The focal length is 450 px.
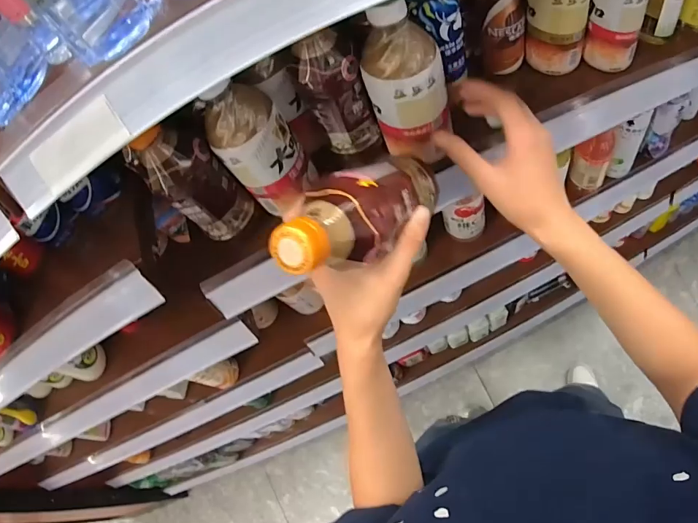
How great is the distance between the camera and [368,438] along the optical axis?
0.368 metres

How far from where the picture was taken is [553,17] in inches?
14.36

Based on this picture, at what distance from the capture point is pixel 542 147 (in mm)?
318

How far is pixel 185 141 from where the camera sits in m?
0.349

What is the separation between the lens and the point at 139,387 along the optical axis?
0.606 m

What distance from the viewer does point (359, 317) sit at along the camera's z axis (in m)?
0.327

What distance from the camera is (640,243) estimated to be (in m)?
1.223

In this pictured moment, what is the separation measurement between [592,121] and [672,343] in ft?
0.873

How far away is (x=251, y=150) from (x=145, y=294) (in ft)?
0.531

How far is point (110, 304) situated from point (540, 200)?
387 millimetres

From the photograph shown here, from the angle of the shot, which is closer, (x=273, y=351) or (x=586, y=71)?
(x=586, y=71)

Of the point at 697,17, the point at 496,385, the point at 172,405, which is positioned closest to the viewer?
the point at 697,17

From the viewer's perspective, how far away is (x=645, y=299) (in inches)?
12.64

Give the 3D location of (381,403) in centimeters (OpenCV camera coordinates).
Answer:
(2.5, 11.8, 35.7)

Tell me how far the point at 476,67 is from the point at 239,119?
0.939 ft

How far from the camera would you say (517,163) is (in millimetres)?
322

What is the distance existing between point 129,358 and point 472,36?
619 mm

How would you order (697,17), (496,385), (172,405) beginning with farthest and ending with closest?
(496,385) → (172,405) → (697,17)

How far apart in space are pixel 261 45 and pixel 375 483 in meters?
0.362

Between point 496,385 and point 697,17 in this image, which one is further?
point 496,385

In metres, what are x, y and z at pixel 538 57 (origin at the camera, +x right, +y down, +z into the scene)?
(0.202, -0.226, 0.422)

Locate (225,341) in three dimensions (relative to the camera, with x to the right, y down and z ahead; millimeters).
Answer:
(-164, 105, 569)
